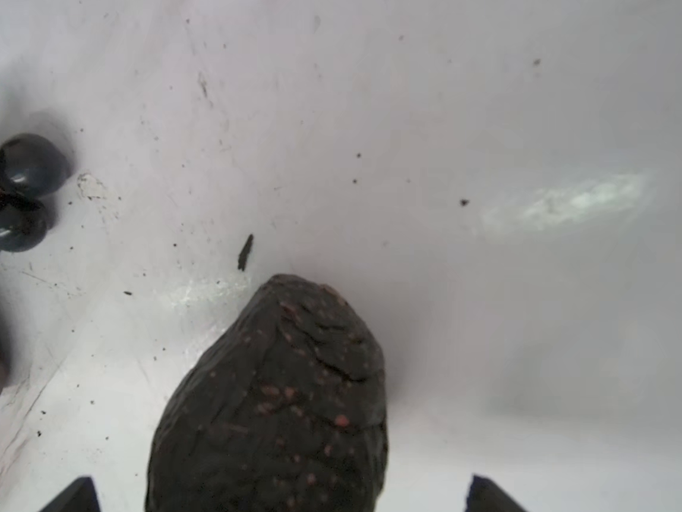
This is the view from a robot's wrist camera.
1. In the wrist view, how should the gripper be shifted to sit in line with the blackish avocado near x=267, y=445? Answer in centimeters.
Left: 0.4 cm, then up: 2.4 cm.
